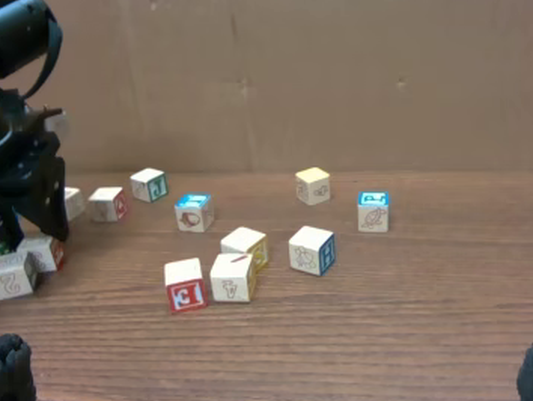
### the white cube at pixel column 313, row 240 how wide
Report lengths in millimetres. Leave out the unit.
41

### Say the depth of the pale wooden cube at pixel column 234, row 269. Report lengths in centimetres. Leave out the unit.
40.3

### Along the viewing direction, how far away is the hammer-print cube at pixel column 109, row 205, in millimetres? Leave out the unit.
549

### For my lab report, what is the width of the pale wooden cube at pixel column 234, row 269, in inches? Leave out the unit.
1.5

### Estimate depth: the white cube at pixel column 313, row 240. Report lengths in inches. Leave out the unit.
17.0

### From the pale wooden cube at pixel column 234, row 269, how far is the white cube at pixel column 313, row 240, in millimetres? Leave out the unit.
76

